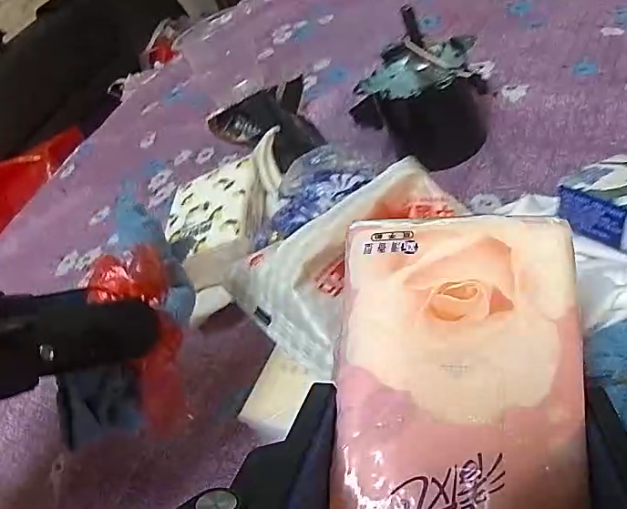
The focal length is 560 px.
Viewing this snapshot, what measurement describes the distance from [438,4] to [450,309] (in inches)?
18.89

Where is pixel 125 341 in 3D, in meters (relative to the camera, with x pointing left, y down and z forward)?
(0.062, 0.028, 0.174)

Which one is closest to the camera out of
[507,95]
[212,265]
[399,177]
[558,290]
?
[558,290]

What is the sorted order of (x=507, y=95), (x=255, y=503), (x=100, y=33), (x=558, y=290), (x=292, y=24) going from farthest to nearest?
(x=100, y=33), (x=292, y=24), (x=507, y=95), (x=558, y=290), (x=255, y=503)

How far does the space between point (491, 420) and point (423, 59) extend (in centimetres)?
24.7

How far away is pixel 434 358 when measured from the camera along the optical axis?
0.367 feet

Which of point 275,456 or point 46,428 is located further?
point 46,428

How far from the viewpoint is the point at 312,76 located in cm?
49.0

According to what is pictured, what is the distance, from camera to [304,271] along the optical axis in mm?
216

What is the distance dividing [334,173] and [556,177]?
0.115 meters

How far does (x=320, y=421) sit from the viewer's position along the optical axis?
0.357ft

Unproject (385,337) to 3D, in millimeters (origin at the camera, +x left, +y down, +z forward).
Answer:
(-15, 18, 118)

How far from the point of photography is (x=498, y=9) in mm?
449

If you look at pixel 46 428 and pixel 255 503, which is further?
pixel 46 428

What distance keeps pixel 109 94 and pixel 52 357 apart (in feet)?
4.471

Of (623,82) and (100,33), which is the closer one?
(623,82)

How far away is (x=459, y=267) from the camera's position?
0.398 ft

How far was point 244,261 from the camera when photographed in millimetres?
243

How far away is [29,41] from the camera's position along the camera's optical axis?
1.314 meters

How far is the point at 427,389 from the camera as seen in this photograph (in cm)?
10.8

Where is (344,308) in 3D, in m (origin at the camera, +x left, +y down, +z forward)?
(-0.007, 0.012, 0.128)

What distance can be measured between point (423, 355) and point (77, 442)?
0.126 metres

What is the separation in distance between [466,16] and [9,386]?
466 millimetres
